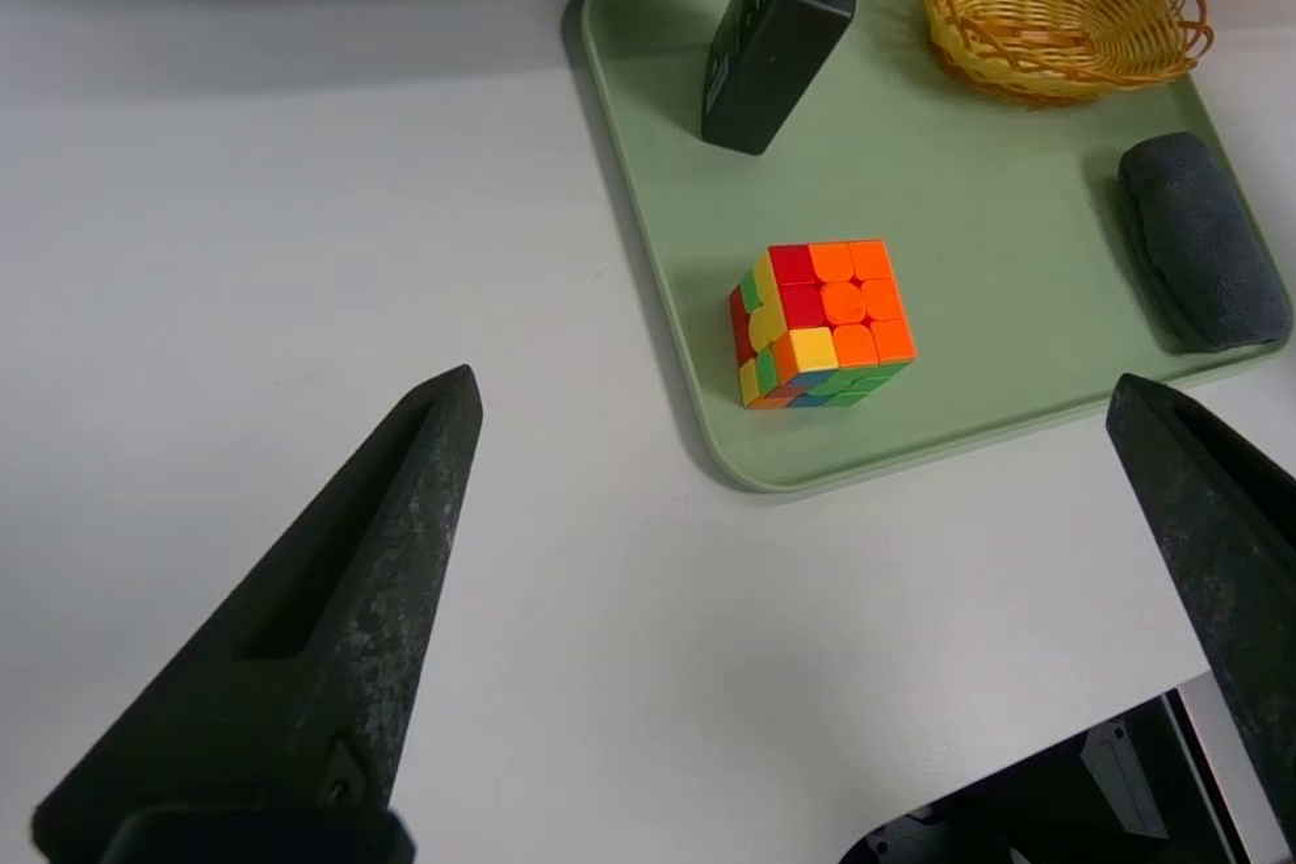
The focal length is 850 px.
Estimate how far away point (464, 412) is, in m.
0.117
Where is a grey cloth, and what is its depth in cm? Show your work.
Location: (1215, 280)
Edges: (1146, 140), (1245, 345)
Size in the image = sqrt((1245 - 1146)^2 + (345 - 140)^2) = 228 px
Physical size ≈ 12.3 cm
Distance from the camera = focal length * physical size / size in the image = 850 * 12.3 / 228 = 45.9 cm
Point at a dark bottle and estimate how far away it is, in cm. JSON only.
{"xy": [783, 28], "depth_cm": 33.5}
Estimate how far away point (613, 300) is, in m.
0.376
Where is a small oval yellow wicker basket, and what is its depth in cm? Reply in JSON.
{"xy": [1057, 28], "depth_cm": 49.4}
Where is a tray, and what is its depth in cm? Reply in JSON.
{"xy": [911, 162], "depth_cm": 45.0}
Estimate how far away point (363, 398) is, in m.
0.332
